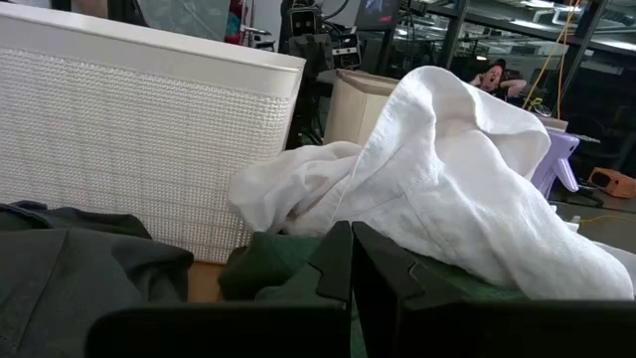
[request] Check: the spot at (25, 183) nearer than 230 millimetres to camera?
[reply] No
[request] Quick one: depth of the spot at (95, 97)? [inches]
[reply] Approx. 10.9 inches
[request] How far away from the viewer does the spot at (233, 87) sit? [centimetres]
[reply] Approx. 27.1 centimetres
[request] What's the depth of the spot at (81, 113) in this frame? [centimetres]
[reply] Approx. 28.2 centimetres
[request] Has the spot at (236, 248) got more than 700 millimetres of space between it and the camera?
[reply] No
